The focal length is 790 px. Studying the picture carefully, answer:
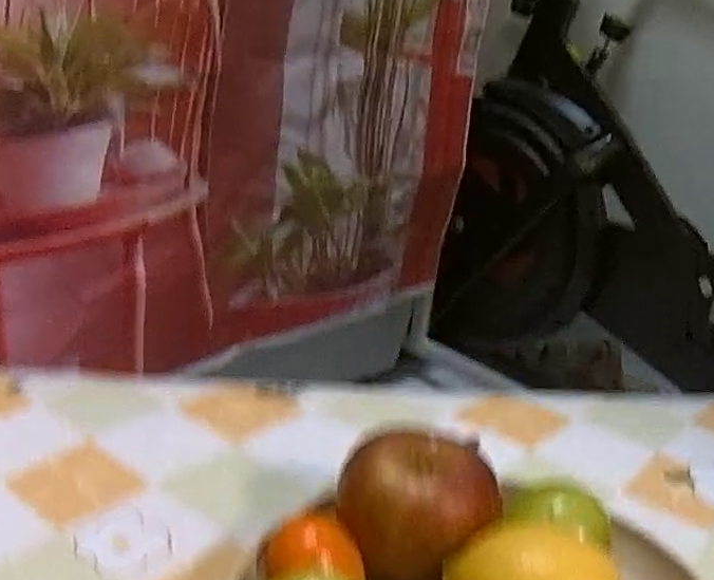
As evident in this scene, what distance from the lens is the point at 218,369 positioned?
110.1 centimetres

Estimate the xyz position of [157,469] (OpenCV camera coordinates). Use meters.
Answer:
(-0.101, 0.087, 0.383)

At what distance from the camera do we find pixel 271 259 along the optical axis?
1.111 m

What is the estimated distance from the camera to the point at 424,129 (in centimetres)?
124.2

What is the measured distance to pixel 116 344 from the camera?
952mm

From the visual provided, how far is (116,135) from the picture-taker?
0.860 meters

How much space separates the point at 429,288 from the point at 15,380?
1.030 metres

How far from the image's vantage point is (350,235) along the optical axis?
1208 mm

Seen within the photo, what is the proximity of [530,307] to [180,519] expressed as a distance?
44.55 inches

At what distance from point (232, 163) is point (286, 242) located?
16.3 cm

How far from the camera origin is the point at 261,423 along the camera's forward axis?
0.433 meters

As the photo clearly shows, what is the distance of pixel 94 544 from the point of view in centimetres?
32.6

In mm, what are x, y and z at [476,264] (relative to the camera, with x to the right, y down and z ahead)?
(217, -48, 1445)

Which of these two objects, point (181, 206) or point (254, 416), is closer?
point (254, 416)

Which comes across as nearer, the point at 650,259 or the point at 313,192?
the point at 313,192

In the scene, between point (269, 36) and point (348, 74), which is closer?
point (269, 36)

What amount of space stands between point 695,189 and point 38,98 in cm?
116.4

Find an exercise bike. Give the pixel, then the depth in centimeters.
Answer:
[638, 186], 123.4 centimeters
